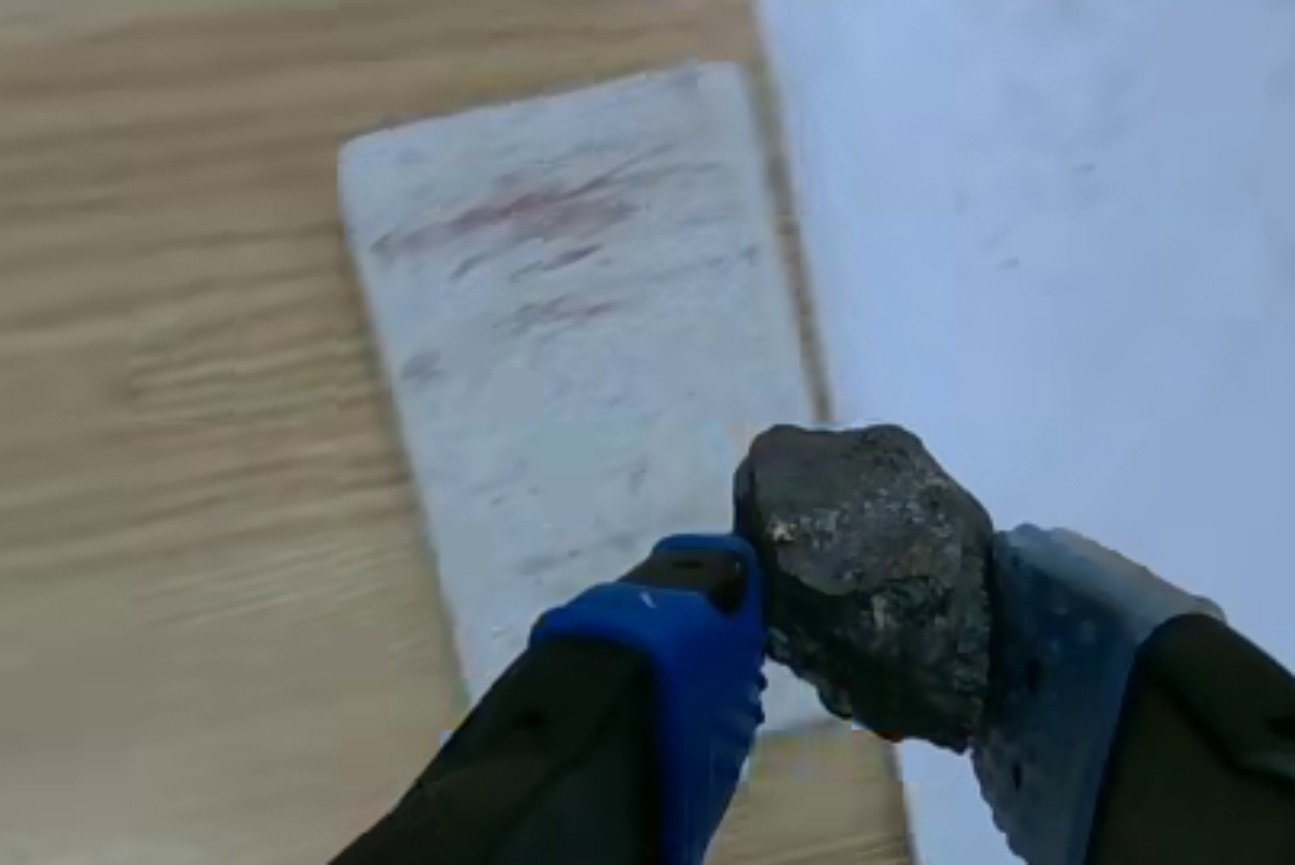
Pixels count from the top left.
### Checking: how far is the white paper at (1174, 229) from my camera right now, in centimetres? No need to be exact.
20 cm from the camera.

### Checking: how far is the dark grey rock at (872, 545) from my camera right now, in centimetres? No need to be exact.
12 cm from the camera.

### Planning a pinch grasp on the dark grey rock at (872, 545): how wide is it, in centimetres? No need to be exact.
Somewhere near 2 cm.

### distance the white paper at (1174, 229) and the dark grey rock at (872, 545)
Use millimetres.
Roughly 108 mm.

